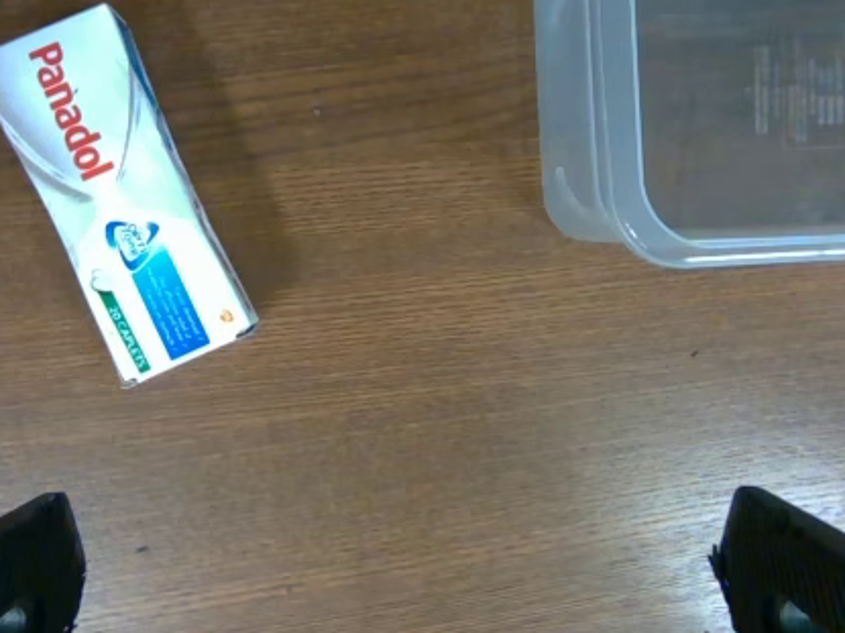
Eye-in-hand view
Prompt: fingertips to the container at (x=797, y=76) under 60 cm? Reply YES or NO.
Response: YES

